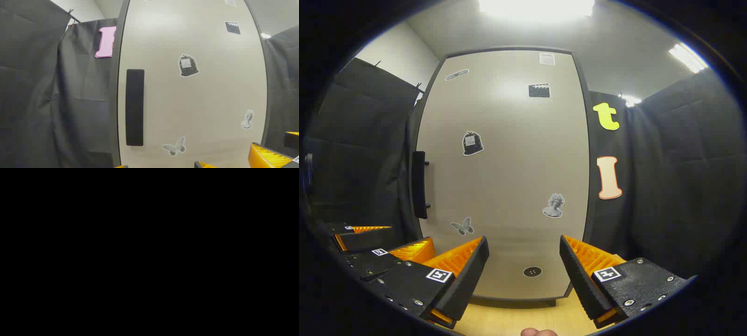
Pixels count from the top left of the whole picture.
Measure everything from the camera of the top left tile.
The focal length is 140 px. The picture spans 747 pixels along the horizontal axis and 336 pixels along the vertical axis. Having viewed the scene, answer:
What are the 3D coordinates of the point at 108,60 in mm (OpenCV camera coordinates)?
(-309, -208, 989)

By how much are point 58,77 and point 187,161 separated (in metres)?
1.051

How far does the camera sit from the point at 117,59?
27.5 centimetres

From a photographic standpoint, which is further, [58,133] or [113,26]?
[113,26]

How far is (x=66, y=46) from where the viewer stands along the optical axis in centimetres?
97.6

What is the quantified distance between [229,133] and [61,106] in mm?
1014

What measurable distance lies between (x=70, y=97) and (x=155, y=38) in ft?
2.776

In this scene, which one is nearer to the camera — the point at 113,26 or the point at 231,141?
the point at 231,141

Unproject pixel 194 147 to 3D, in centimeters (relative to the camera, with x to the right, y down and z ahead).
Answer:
(9.6, 15.4, 25.0)

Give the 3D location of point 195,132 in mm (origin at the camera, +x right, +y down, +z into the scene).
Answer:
(94, 113, 254)

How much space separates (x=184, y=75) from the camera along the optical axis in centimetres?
26.8

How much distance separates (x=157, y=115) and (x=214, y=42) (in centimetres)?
22.9

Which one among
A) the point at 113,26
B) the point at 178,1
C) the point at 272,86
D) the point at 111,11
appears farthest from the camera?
the point at 111,11

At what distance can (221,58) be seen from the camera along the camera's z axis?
27.3 cm

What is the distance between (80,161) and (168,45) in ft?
3.364

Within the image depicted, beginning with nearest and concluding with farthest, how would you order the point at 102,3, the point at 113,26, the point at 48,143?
the point at 48,143, the point at 113,26, the point at 102,3

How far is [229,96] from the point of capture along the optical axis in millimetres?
261

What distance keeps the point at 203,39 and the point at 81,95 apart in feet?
2.870

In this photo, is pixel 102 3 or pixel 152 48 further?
pixel 102 3

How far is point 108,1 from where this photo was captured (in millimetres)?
2221

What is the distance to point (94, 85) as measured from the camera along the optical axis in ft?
3.022

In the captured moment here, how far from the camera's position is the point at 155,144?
0.252 metres

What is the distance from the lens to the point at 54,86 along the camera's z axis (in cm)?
86.5
